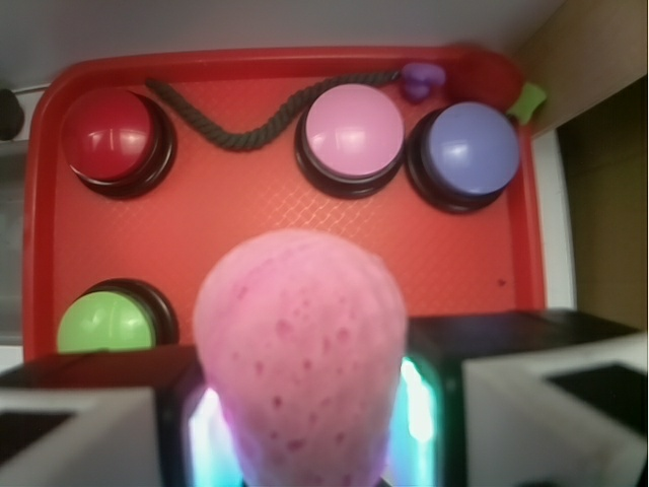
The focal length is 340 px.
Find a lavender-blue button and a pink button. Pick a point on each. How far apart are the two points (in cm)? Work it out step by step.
Lavender-blue button: pixel (472, 141), depth ≈ 23.5 cm
Pink button: pixel (355, 124), depth ≈ 23.4 cm
Difference across the image ≈ 8.5 cm
Depth difference = 23.5 − 23.4 = 0.1 cm
Distance = √(difference across the image² + depth difference²) = √(8.5² + 0.1²) = 8.5 cm
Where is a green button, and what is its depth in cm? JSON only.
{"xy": [104, 320], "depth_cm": 22.4}
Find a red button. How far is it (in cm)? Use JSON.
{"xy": [109, 136], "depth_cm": 23.3}
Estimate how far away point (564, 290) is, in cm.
26.9
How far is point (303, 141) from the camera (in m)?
0.242
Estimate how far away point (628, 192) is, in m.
0.226
